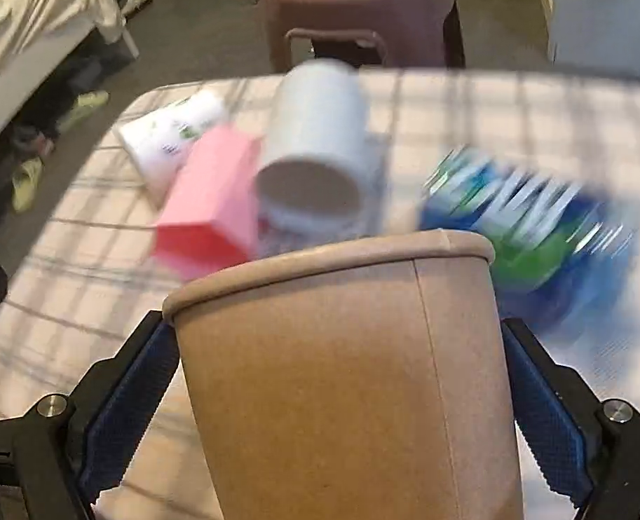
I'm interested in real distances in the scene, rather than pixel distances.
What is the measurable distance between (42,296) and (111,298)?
0.272 ft

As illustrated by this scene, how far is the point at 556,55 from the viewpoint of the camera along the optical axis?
40.22 inches

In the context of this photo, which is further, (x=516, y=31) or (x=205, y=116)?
(x=516, y=31)

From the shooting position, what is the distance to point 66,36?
1.256 m

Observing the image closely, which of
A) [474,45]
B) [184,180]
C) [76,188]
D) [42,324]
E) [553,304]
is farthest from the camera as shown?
[474,45]

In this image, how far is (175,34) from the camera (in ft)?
5.448

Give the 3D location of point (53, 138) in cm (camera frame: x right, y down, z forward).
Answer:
(-106.1, -44.1, 142.7)

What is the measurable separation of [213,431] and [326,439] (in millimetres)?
26

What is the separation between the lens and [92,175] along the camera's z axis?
38.4 centimetres

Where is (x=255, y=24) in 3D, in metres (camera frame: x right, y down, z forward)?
(-0.269, -0.935, 1.536)

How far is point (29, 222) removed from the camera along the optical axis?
1198 millimetres

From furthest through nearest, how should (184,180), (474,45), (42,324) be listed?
(474,45), (42,324), (184,180)

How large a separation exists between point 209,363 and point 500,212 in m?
0.155

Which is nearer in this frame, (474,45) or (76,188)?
(76,188)

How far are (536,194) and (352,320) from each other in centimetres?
15.2

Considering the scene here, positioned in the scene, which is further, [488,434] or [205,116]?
[205,116]

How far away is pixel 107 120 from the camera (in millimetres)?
1384

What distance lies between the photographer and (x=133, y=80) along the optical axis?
1505mm

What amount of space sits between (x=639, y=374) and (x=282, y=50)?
0.750 meters

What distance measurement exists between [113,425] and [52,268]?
0.317 meters

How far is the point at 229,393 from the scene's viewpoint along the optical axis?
8.2 cm

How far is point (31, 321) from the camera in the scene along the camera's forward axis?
30.4 cm

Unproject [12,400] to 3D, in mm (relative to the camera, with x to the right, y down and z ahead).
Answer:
(-242, 121, 267)
